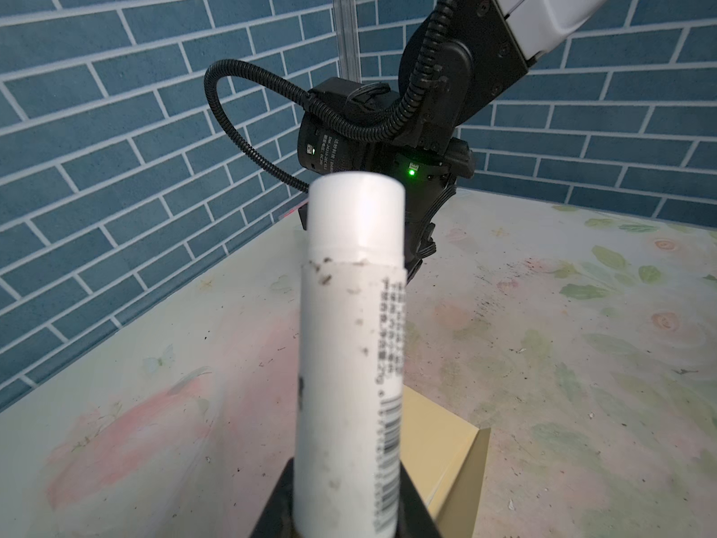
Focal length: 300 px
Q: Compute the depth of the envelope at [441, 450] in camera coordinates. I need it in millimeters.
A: From where the picture was taken, the envelope at [441, 450] is about 271 mm away.
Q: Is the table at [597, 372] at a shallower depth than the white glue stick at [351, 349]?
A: no
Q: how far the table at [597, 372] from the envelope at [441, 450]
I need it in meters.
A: Between the table at [597, 372] and the envelope at [441, 450], the distance is 0.182 m.
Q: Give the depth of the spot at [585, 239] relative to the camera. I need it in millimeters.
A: The spot at [585, 239] lies at roughly 479 mm from the camera.
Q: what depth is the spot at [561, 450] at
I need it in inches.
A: Looking through the camera, the spot at [561, 450] is about 10.4 in away.
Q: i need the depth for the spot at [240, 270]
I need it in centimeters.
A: From where the picture was taken, the spot at [240, 270] is about 51.8 cm away.
